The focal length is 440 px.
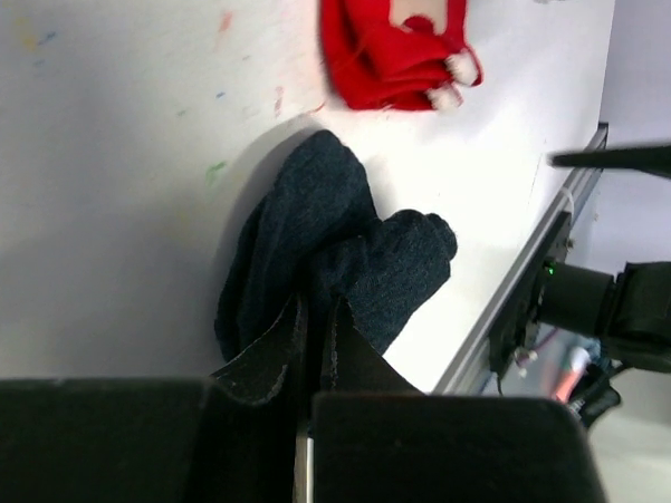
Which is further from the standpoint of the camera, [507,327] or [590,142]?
[590,142]

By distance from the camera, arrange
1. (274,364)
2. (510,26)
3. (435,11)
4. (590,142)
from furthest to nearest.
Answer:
(590,142) → (510,26) → (435,11) → (274,364)

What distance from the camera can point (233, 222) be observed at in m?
0.133

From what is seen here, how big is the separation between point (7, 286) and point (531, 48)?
321mm

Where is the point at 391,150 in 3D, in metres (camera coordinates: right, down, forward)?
(0.024, -0.044, 0.189)

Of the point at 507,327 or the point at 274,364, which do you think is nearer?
the point at 274,364

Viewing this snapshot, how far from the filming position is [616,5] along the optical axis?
0.477 m

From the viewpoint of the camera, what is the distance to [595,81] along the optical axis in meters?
0.471

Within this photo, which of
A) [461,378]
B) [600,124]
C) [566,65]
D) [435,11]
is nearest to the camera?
[435,11]

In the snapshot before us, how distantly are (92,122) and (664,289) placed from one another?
40.7 centimetres

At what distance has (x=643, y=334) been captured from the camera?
0.342 m

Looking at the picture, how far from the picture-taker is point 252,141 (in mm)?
131

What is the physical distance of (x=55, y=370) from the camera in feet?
0.336

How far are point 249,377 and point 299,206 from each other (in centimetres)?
7.2

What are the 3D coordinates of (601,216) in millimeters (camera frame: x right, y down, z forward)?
(402, -52, 652)

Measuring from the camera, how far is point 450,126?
22.7 cm

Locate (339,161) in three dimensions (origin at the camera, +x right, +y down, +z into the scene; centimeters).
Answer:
(0.2, -3.0, 14.7)

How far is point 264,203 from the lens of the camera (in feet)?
0.449

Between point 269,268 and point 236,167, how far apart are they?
32 mm

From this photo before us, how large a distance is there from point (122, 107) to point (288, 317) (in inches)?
2.55

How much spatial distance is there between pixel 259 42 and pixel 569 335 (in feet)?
2.570

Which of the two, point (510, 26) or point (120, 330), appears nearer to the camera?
point (120, 330)

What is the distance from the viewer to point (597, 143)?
1.801ft
